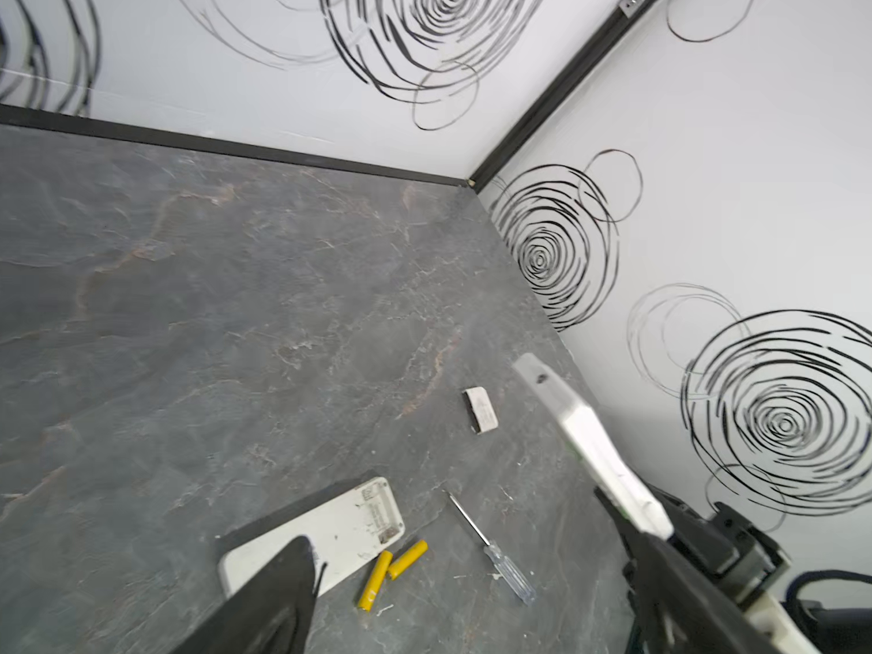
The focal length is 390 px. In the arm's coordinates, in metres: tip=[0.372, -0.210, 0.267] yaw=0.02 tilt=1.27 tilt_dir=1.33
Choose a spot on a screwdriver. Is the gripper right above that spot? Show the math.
Screwdriver: pixel (503, 562)
Where the gripper would land: (206, 640)
Error right in the picture ≈ 0.262 m
Error up in the picture ≈ 0.074 m
Picture right, in the arm's axes = (cos(yaw), sin(yaw)) = (cos(0.02), sin(0.02)) = (1.000, 0.020)
Picture up, in the arm's axes = (-sin(yaw), cos(yaw)) = (-0.020, 1.000)
Move = error right · picture right + error up · picture up = 0.262 · (1.000, 0.020) + 0.074 · (-0.020, 1.000) = (0.261, 0.079) m
Target = tip + move = (0.372, -0.210) + (0.261, 0.079) = (0.633, -0.131) m
Length of the move = √(0.261² + 0.079²) = 0.273 m
Lined up (within 0.02 m)? 0.273 ≥ 0.02, so no
